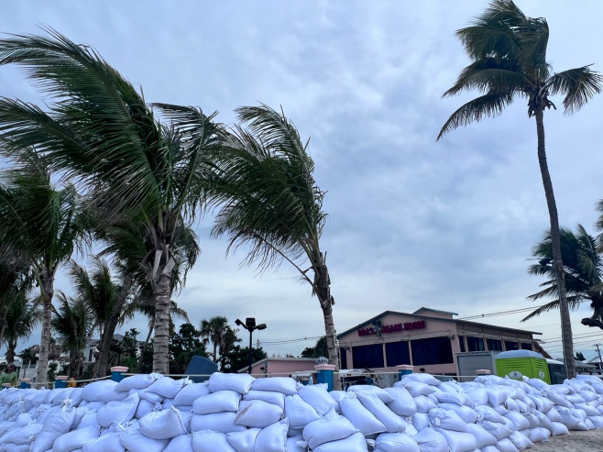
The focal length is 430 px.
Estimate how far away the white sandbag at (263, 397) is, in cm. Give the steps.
Opposite edges: (243, 396), (284, 405)
Actual size ≈ 38.2 cm
Apparent size = √((284 - 243)² + (405 - 396)²) = 42 px
Distance = focal length × actual size / apparent size = 430 × 38.2 / 42 = 391.1 cm
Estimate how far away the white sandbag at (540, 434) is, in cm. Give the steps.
Opposite edges: (528, 435), (550, 435)
Actual size ≈ 32.9 cm
Apparent size = 550 - 528 = 22 px
Distance = focal length × actual size / apparent size = 430 × 32.9 / 22 = 643.0 cm
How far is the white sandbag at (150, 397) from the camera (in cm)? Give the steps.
Opposite edges: (137, 393), (163, 400)
Actual size ≈ 26.6 cm
Apparent size = √((163 - 137)² + (400 - 393)²) = 27 px
Distance = focal length × actual size / apparent size = 430 × 26.6 / 27 = 423.6 cm
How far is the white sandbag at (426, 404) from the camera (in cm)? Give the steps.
Opposite edges: (415, 404), (436, 404)
Actual size ≈ 23.6 cm
Apparent size = 436 - 415 = 21 px
Distance = focal length × actual size / apparent size = 430 × 23.6 / 21 = 483.2 cm
